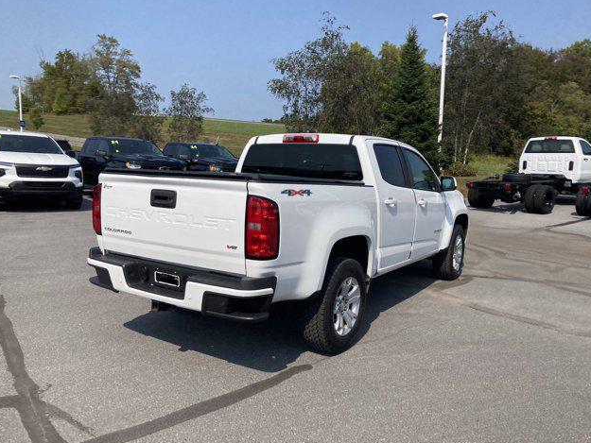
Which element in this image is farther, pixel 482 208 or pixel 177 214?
pixel 482 208

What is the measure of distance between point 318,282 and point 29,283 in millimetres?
4070

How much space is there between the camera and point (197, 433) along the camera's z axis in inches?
123

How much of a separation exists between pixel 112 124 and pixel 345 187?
30490mm

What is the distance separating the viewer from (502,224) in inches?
524

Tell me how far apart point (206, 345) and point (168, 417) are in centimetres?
124

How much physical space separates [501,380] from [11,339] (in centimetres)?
410

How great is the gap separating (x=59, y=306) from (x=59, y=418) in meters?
2.45

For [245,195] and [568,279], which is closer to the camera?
[245,195]

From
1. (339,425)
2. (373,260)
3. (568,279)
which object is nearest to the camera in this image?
(339,425)

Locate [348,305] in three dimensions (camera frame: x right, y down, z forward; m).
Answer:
(0.46, 0.74, 4.53)

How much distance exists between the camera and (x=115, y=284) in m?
4.18

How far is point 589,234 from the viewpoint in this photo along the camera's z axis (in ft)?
39.1

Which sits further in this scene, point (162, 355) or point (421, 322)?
point (421, 322)

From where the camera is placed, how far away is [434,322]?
5.34m

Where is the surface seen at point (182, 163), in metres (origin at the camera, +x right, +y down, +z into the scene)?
(-3.36, -1.71, 15.35)

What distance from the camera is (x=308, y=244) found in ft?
12.8

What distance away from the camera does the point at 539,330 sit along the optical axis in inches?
205

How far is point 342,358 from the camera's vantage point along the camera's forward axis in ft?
14.2

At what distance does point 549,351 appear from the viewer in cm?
461

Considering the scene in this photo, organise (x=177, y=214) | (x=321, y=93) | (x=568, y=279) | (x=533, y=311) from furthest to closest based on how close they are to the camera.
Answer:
(x=321, y=93), (x=568, y=279), (x=533, y=311), (x=177, y=214)

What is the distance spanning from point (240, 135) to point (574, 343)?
6506 cm

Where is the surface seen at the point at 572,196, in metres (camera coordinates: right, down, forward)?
(11.52, -1.02, 21.53)
